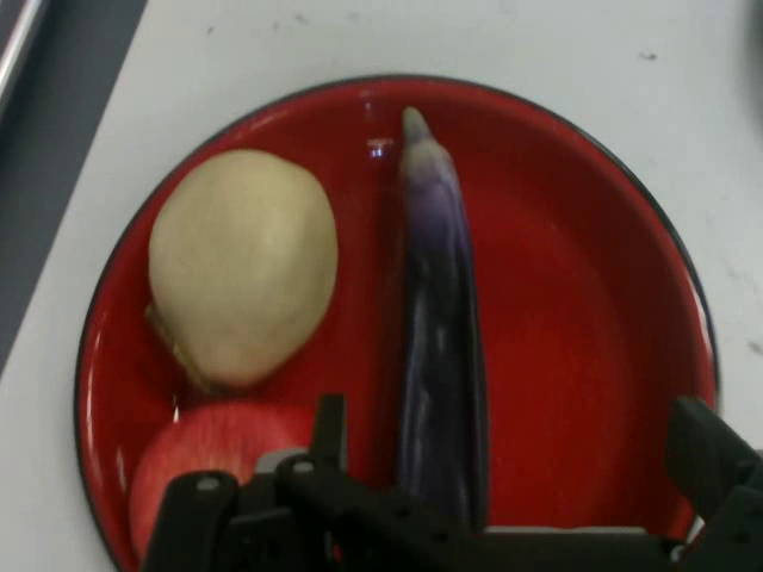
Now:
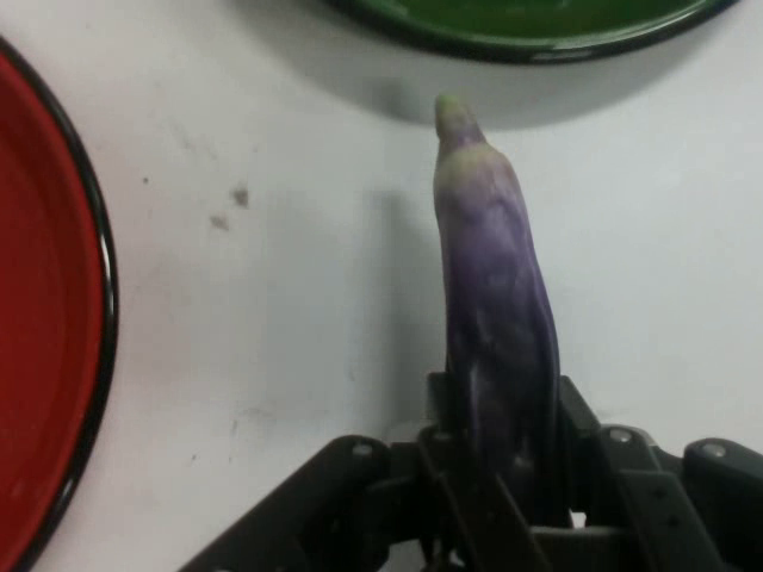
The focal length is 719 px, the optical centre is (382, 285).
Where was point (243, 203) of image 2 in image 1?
out of view
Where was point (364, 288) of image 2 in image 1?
out of view
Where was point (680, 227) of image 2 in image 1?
out of view
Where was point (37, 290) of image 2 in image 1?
[602, 374]
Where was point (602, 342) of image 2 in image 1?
out of view
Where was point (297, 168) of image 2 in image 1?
out of view
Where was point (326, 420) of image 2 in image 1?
out of view
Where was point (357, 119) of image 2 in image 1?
out of view
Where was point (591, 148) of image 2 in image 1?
out of view
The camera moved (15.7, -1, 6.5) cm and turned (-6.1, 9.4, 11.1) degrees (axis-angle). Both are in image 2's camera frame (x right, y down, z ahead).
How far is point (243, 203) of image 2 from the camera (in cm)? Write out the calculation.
Same point in image 1: out of view, so can't triangulate
Depth by eye ≈ 25.2 cm
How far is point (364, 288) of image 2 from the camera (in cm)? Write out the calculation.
Same point in image 1: out of view, so can't triangulate
Depth by eye ≈ 24.9 cm
